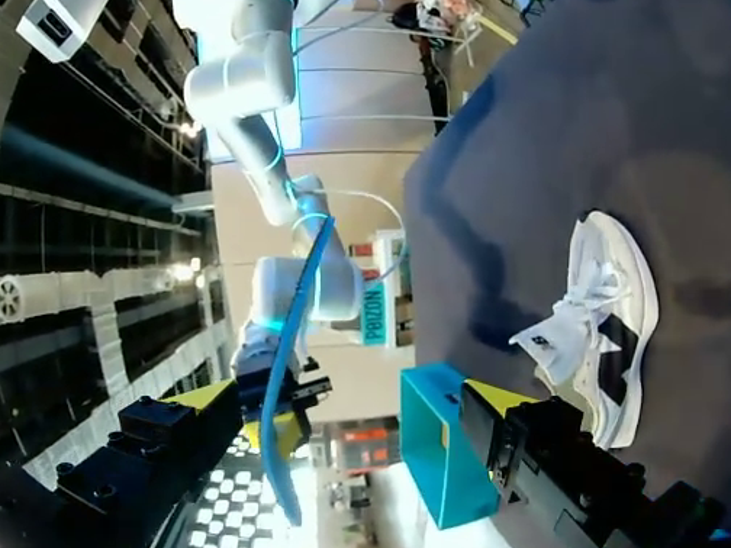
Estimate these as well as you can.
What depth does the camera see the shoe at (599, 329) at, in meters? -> 0.24 metres
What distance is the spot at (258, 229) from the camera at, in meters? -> 2.23 metres
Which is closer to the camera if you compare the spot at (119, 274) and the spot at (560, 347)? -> The spot at (560, 347)
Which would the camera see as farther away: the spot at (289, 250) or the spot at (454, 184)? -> The spot at (289, 250)
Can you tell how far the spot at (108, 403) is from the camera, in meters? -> 3.33 metres
